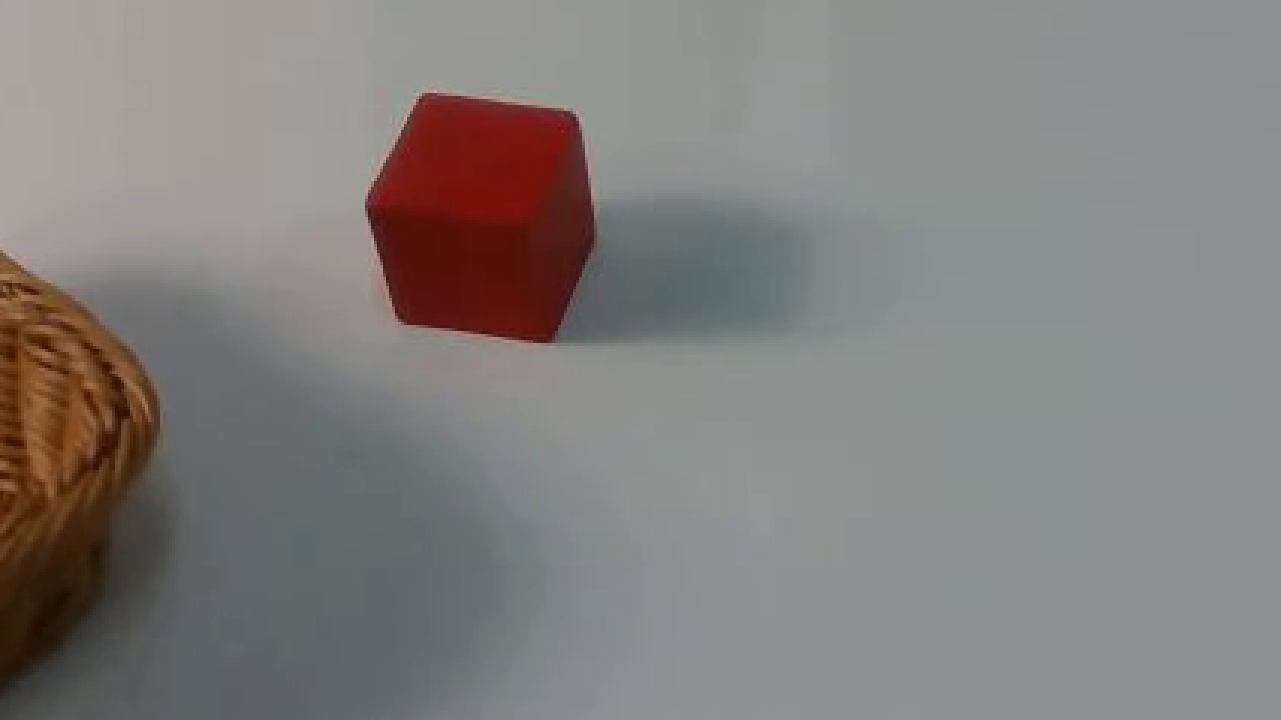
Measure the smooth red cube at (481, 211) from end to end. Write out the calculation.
Actual span: about 6.5 cm
Edge pixels: (465, 328), (496, 104)
Span in the image = sqrt((496 - 465)^2 + (328 - 104)^2) = 226 px
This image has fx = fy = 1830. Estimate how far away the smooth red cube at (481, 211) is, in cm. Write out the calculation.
Distance from the camera = focal length * actual span / span in the image = 1830 * 6.5 / 226 = 52.6 cm
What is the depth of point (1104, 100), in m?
0.591
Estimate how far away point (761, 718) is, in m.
0.449
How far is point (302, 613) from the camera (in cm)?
47.9
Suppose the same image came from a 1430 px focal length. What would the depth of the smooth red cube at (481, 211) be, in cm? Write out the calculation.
Distance from the camera = focal length * actual span / span in the image = 1430 * 6.5 / 226 = 41.1 cm
